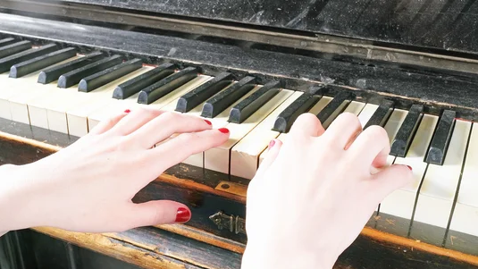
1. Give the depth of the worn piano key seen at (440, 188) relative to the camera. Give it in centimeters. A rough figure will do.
about 75 centimeters
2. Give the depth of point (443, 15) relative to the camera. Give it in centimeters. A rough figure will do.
about 87 centimeters
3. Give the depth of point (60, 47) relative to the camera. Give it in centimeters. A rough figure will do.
about 111 centimeters
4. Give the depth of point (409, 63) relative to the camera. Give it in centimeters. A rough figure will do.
about 91 centimeters
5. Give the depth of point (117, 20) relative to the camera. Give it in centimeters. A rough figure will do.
about 108 centimeters
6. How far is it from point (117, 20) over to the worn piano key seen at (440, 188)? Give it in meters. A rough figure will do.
about 0.51 meters
